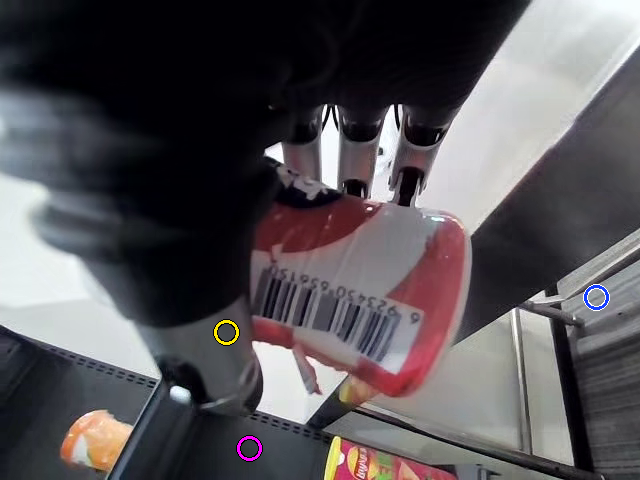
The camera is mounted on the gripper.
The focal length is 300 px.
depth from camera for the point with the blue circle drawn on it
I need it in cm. Around 82.3 centimeters
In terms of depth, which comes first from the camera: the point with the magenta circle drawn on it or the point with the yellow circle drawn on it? The point with the yellow circle drawn on it
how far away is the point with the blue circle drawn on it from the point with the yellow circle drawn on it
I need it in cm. Around 109.5 centimeters
